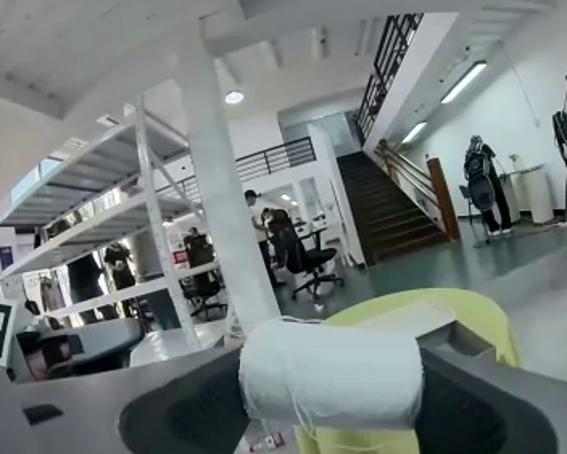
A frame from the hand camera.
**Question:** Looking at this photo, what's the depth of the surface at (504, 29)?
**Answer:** about 1779 millimeters

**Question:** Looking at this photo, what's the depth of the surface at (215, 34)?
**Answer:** about 1610 millimeters

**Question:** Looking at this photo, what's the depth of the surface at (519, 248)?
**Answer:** about 1659 millimeters

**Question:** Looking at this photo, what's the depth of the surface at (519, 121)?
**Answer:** about 2229 millimeters

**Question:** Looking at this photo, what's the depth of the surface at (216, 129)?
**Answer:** about 1593 millimeters

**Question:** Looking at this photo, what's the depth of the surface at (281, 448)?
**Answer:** about 1044 millimeters

